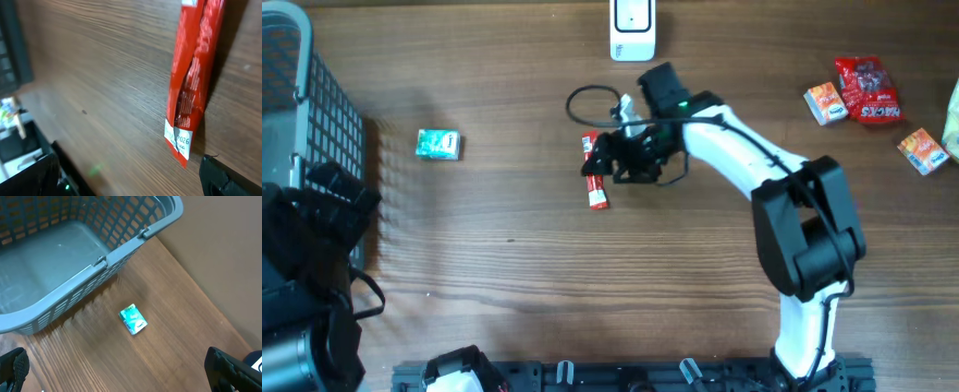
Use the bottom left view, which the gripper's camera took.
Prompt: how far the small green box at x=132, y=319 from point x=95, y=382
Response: 184 mm.

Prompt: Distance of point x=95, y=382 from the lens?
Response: 415 mm.

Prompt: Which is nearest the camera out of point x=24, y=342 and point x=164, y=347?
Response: Point x=24, y=342.

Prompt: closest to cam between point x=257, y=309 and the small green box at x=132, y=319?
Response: The small green box at x=132, y=319.

